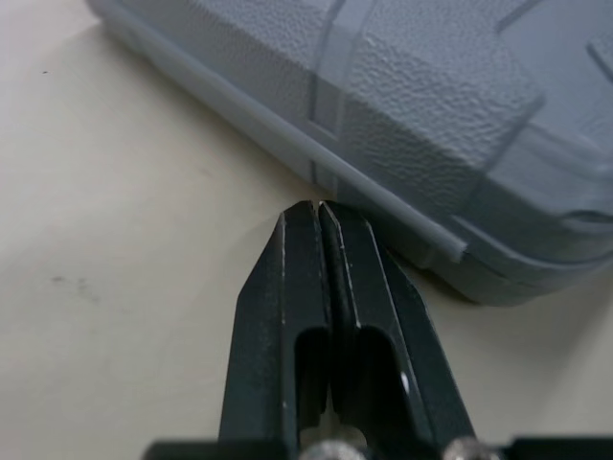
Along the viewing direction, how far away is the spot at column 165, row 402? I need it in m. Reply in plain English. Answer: The spot at column 165, row 402 appears at a camera distance of 0.077 m.
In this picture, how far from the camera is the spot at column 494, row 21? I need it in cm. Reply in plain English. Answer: Relative to the camera, the spot at column 494, row 21 sits at a depth of 6.4 cm.
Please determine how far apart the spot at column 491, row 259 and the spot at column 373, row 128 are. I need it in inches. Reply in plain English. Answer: In the real scene, the spot at column 491, row 259 and the spot at column 373, row 128 are separated by 1.2 in, point to point.
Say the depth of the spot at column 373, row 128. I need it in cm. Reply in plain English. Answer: Looking through the camera, the spot at column 373, row 128 is about 6.4 cm away.
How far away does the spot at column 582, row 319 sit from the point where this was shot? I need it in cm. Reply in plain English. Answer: From the viewpoint of this photo, the spot at column 582, row 319 is 8.1 cm away.
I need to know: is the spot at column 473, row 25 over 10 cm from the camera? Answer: nope
